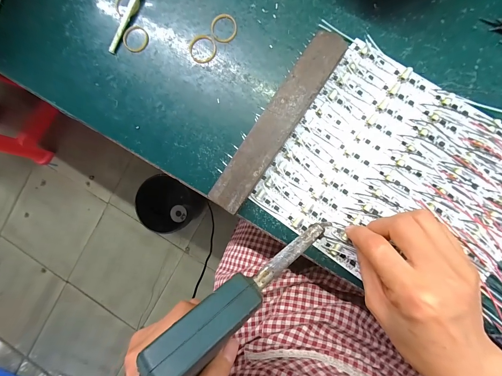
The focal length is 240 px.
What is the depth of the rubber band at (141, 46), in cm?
27.3
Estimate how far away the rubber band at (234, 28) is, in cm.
26.0
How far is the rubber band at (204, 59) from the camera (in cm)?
26.4
